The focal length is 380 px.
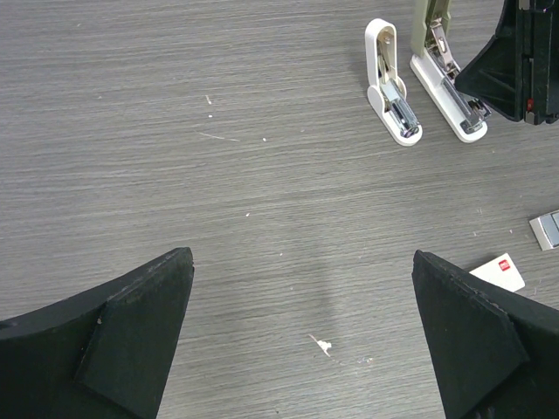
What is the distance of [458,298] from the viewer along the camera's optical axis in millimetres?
101

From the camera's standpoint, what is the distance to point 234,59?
373 millimetres

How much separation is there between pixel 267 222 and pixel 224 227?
0.038 m

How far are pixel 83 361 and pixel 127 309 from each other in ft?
0.065

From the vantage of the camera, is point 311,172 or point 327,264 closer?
point 327,264

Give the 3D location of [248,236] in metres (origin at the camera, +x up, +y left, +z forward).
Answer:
(-0.024, 0.026, 0.329)

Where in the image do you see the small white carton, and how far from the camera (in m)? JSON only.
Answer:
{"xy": [499, 271], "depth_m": 0.301}

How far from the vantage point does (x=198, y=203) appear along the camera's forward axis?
0.337m

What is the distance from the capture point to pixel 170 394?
29.8cm

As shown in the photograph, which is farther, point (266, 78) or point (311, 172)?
point (266, 78)

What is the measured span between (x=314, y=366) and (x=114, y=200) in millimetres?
221

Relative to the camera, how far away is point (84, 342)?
0.080m

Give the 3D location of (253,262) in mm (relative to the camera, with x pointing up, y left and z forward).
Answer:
(-45, 21, 323)

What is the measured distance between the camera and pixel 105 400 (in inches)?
3.47

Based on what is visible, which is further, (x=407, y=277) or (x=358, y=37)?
(x=358, y=37)

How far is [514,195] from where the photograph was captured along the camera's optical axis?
33.4cm

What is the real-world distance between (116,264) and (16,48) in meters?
0.238

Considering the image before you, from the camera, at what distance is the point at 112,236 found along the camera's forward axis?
1.085 feet
